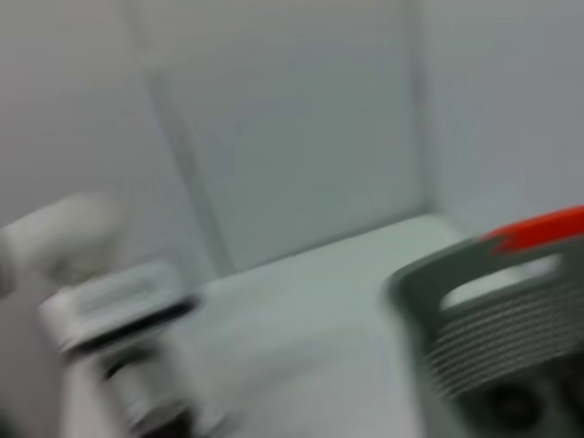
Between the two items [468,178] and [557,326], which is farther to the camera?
[468,178]

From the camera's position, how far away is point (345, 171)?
0.818m

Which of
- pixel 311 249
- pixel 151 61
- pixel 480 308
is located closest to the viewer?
pixel 480 308

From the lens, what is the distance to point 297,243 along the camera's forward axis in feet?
2.795

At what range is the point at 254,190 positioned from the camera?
790 mm

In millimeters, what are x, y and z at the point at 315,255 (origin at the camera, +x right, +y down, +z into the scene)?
(26, 51, 828)

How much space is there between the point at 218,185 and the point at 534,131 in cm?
40.6

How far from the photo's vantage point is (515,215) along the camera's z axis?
0.681 meters

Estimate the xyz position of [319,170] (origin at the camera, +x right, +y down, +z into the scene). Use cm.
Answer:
(3.2, -7.5, 80.4)

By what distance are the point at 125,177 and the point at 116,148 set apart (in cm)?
4.2

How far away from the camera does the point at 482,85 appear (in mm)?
647

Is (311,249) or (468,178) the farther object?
(311,249)

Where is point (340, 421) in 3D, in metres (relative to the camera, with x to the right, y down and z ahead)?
(0.043, 0.202, 0.563)

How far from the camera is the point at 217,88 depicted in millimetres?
709

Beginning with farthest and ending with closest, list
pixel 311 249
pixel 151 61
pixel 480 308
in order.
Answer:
pixel 311 249 > pixel 151 61 > pixel 480 308

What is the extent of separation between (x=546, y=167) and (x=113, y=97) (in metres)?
0.505

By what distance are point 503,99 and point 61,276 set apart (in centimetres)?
48.9

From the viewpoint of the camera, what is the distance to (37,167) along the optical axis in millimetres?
692

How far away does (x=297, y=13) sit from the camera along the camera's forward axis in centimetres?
69.7

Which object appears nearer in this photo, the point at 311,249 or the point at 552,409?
the point at 552,409

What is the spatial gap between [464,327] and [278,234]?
38.7 cm

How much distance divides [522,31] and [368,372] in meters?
0.388

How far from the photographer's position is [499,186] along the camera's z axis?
68.8 centimetres
